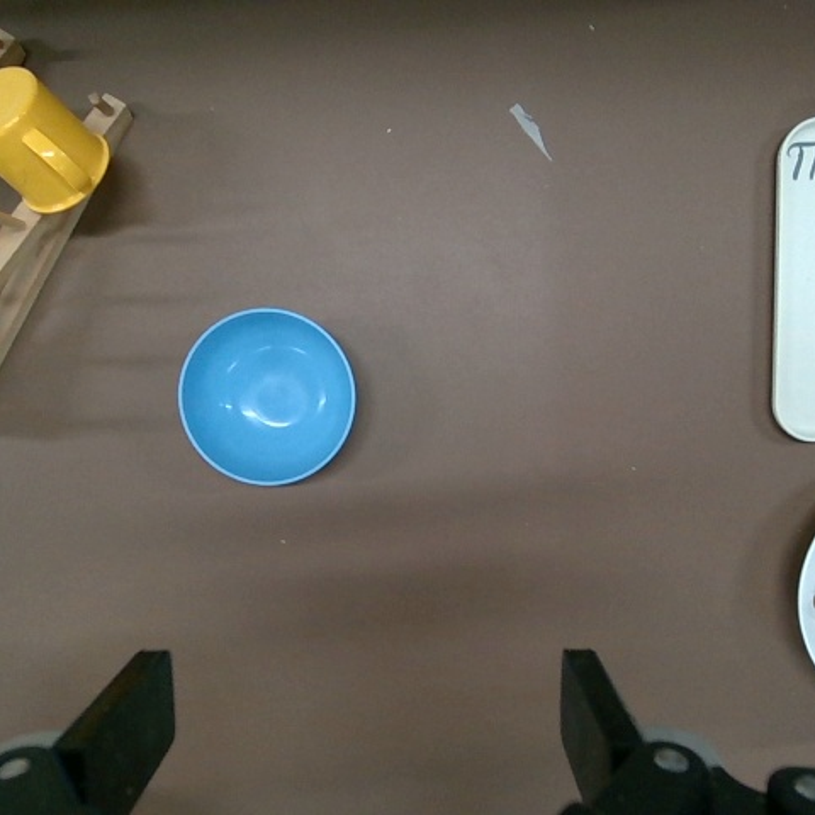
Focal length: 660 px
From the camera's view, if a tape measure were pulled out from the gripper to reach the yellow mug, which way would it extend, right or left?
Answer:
left
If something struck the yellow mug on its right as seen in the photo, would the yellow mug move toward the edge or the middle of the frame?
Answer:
the edge
